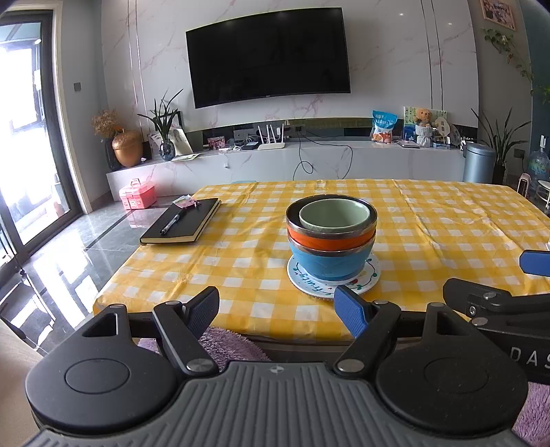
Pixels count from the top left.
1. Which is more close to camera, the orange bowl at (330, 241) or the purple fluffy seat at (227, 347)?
The purple fluffy seat
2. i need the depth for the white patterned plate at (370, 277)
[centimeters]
36.0 centimeters
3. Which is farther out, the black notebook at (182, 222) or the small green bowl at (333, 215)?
The black notebook
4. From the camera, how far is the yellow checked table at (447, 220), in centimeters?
48.8 centimeters
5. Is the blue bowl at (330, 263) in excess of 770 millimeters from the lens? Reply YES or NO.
NO
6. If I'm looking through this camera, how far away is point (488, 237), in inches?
16.1 inches
